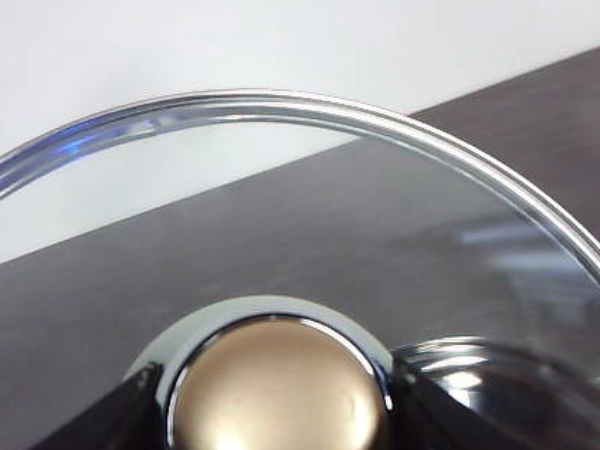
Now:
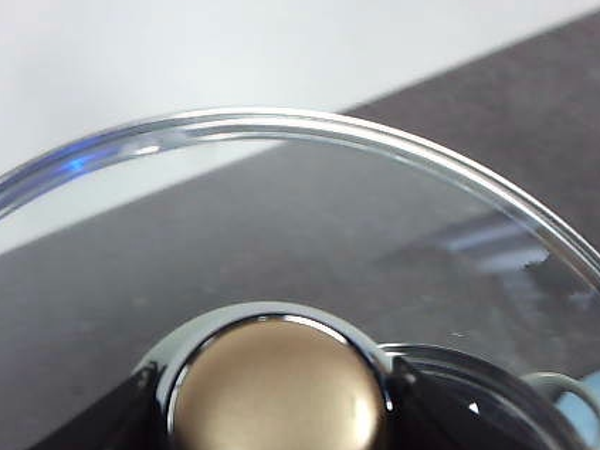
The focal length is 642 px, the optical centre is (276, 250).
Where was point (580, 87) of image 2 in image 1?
out of view
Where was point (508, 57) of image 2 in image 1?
[577, 69]
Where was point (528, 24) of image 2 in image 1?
[598, 36]
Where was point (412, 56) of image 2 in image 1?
[477, 67]
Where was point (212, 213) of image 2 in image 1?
[274, 218]
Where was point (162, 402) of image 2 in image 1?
on the gripper
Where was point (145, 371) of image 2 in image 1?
on the gripper
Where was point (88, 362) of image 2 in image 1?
hidden
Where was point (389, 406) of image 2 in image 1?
on the gripper
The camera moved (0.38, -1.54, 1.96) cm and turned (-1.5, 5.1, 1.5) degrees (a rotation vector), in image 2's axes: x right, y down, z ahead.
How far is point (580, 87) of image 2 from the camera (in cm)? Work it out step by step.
Same point in image 1: out of view, so can't triangulate
Depth by eye: about 93.3 cm
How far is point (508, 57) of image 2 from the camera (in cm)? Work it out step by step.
Same point in image 1: (577, 69)
Lens distortion: small
With the camera's turn undone = (577, 69) rotated by (1.5, -5.1, -1.5) degrees = (507, 51)
Parallax in y = 51 - 57 = -6 px, too small to triangulate
Depth by eye: about 101.7 cm
